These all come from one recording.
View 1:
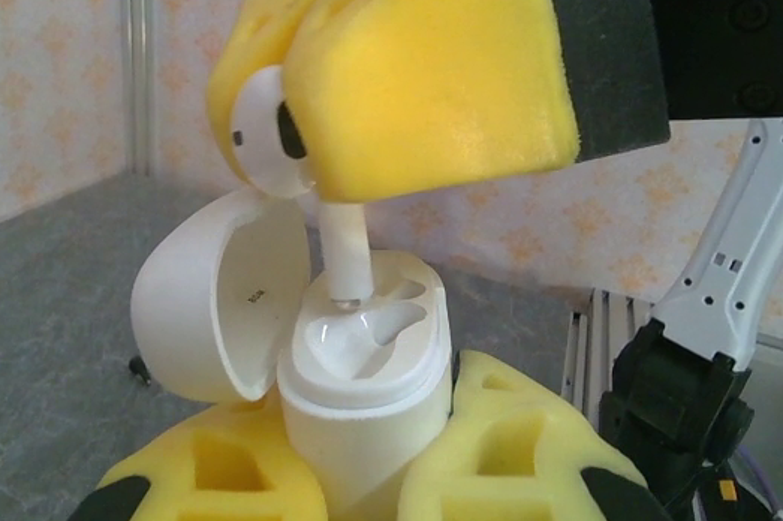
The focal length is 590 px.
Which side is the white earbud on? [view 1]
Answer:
Left
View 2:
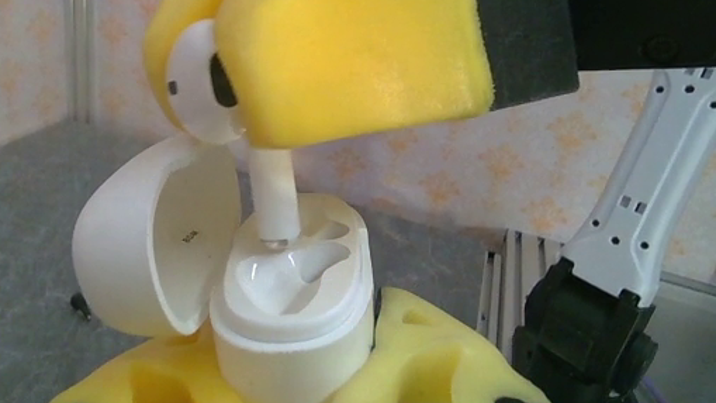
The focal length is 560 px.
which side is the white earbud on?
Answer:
Left
